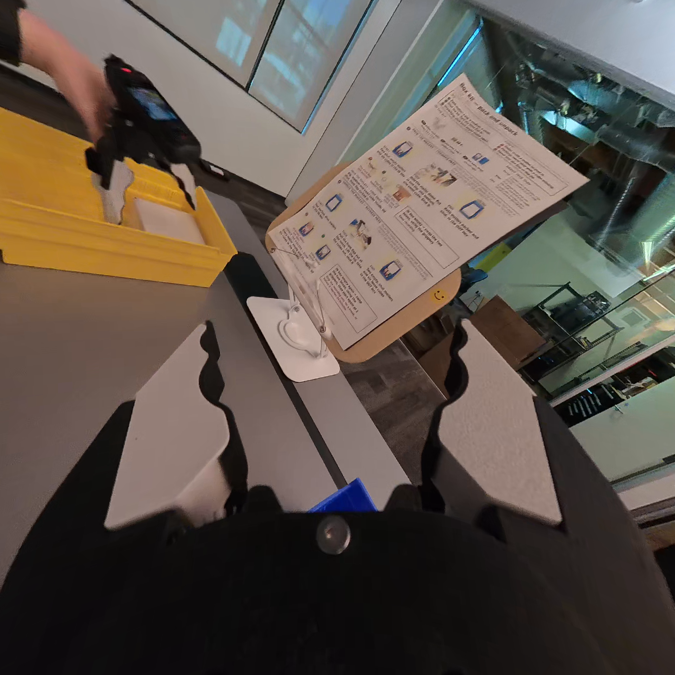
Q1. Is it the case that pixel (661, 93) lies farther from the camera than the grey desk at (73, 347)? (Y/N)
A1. Y.

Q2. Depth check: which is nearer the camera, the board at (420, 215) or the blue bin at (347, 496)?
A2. The blue bin.

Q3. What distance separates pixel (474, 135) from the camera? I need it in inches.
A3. 18.4 in.

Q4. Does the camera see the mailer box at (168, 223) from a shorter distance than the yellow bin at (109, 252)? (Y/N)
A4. N.

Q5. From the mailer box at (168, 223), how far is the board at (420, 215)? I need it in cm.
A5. 45.0 cm.

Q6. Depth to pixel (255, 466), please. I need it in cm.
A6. 38.8 cm.

